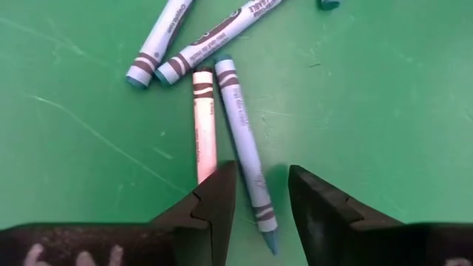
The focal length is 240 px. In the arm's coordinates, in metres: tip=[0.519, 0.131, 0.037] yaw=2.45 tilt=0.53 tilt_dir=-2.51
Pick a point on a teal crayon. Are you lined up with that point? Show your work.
Teal crayon: at (245, 151)
Spot straight below the gripper: (261, 174)
Gap right in the picture ≈ -0.007 m
Gap up in the picture ≈ 0.010 m
Picture right, in the arm's axes = (cos(yaw), sin(yaw)) = (cos(2.45), sin(2.45)) = (-0.770, 0.638)
Picture up, in the arm's axes = (-sin(yaw), cos(yaw)) = (-0.638, -0.770)
Move = gap right × picture right + gap up × picture up = -0.007 × (-0.770, 0.638) + 0.010 × (-0.638, -0.770) = (-0.001, -0.012) m
Target = tip + move = (0.519, 0.131) + (-0.001, -0.012) = (0.518, 0.119) m
Distance to move = √((-0.001)² + (-0.012)²) = 0.012 m
Lined up (within 0.02 m)? 0.012 < 0.02, so yes
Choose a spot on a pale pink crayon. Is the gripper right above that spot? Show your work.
Pale pink crayon: at (203, 123)
Spot straight below the gripper: (261, 174)
Gap right in the picture ≈ -0.026 m
Gap up in the picture ≈ 0.022 m
Picture right, in the arm's axes = (cos(yaw), sin(yaw)) = (cos(2.45), sin(2.45)) = (-0.770, 0.638)
Picture up, in the arm's axes = (-sin(yaw), cos(yaw)) = (-0.638, -0.770)
Move = gap right × picture right + gap up × picture up = -0.026 × (-0.770, 0.638) + 0.022 × (-0.638, -0.770) = (0.006, -0.034) m
Target = tip + move = (0.519, 0.131) + (0.006, -0.034) = (0.525, 0.097) m
Distance to move = √(0.006² + (-0.034)²) = 0.035 m
Lined up (within 0.02 m)? 0.035 ≥ 0.02, so no
